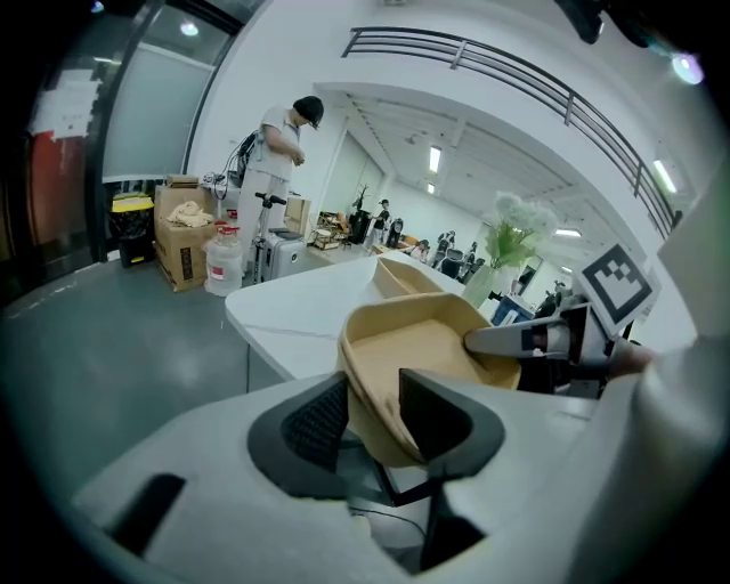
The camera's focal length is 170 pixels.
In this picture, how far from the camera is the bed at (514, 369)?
I can't tell, because I don't see any bed.

